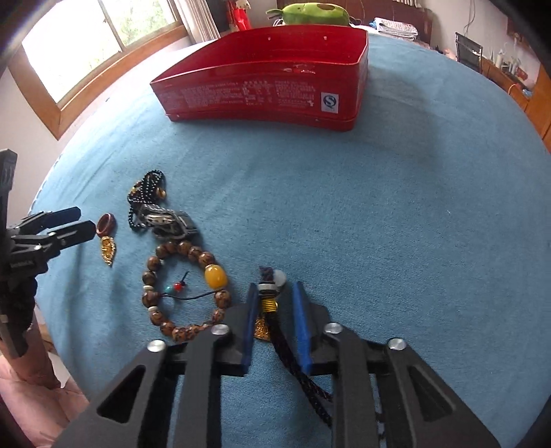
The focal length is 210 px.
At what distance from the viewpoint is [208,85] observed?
0.559 feet

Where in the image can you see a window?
(97, 44)

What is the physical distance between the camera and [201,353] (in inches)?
2.46

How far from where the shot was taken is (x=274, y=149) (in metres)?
0.176

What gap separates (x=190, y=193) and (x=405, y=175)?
0.598 feet

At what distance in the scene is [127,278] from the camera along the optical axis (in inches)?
5.83

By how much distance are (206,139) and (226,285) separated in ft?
0.508

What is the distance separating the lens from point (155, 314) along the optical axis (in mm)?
125

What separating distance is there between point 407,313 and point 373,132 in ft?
0.524

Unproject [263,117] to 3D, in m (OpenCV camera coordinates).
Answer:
(-0.012, -0.120, 0.191)

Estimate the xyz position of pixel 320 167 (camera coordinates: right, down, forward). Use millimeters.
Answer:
(36, -54, 160)

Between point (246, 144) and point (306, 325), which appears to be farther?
point (246, 144)

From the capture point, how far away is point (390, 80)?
8.34 inches

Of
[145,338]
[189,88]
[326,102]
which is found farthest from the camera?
[189,88]

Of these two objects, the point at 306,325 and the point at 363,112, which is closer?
the point at 306,325

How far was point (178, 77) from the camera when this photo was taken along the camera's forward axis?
0.538ft

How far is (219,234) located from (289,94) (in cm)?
13.4

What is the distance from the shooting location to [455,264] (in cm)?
11.0
